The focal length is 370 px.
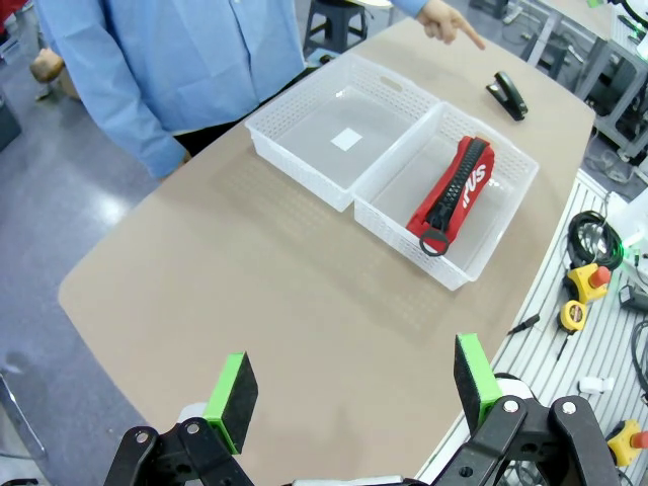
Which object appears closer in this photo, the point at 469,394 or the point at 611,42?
the point at 469,394

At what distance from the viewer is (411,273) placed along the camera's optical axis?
0.55m

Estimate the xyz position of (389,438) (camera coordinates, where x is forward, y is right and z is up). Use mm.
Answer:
(438, 84, -251)

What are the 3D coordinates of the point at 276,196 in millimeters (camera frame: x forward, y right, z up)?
(595, -80, 86)

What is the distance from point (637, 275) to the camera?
2.233 ft

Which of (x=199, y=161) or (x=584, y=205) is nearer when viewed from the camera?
(x=199, y=161)

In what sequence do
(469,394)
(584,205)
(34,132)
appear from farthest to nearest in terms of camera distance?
(34,132) > (584,205) > (469,394)

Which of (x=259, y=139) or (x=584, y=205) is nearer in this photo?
(x=259, y=139)

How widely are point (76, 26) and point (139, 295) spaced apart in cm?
42.9

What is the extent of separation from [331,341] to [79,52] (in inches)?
22.92

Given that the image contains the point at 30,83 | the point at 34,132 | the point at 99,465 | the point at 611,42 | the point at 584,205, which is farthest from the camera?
the point at 30,83

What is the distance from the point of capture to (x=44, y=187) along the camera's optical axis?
168.7 centimetres

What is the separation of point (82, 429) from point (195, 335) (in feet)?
4.05

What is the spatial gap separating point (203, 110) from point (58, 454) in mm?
1525

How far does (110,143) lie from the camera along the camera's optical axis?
1.83 metres

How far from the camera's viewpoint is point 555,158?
26.96 inches

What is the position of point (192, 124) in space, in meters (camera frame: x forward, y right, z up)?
(0.670, -0.264, 0.249)

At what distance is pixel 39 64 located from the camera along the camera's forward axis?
1.52m

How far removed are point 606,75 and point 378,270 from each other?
315.7 cm

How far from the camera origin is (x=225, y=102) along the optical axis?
0.66 meters

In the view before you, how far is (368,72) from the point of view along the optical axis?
2.208 feet

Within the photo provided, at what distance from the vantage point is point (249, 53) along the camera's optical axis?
62.2cm

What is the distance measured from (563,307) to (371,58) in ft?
2.30
